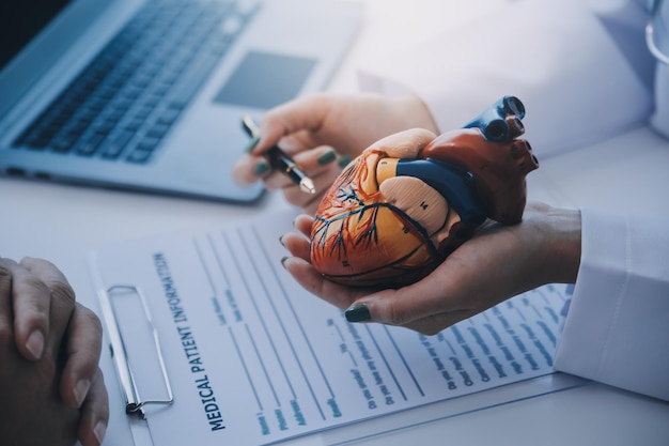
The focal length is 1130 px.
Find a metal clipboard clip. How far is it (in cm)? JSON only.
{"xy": [123, 355], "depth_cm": 72.8}
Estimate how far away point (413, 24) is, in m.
1.082
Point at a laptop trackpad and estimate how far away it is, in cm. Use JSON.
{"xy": [265, 80], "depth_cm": 98.3}
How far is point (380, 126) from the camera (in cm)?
85.8
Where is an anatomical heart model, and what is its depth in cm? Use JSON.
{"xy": [422, 201], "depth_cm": 65.6}
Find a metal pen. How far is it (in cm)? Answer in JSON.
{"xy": [281, 159], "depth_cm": 84.4}
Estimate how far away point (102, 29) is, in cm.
104.4
